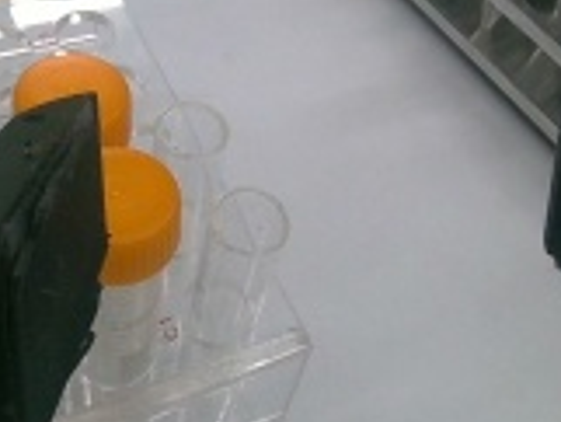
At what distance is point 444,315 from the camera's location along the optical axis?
0.26 m

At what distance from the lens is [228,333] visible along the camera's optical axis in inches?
6.45

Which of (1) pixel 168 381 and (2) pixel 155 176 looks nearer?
(2) pixel 155 176

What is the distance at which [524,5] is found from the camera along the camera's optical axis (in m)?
0.30

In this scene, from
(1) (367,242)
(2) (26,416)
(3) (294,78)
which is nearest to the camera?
(2) (26,416)

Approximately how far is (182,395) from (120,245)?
0.162 feet

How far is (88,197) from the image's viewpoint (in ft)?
0.30

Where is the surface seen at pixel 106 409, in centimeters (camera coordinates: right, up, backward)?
(-3.4, -3.8, -15.1)

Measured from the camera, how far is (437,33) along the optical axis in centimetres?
35.0

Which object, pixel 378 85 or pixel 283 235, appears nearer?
pixel 283 235

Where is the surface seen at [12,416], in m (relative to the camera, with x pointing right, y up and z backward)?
(-0.025, -0.019, -0.072)

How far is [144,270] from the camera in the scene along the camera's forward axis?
12.2 cm

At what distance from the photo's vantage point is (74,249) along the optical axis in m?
0.09

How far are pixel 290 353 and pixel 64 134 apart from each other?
0.09 meters

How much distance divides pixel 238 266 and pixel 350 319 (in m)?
0.11

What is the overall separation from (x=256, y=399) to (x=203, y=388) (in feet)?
0.08

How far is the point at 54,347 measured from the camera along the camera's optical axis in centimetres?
7.9
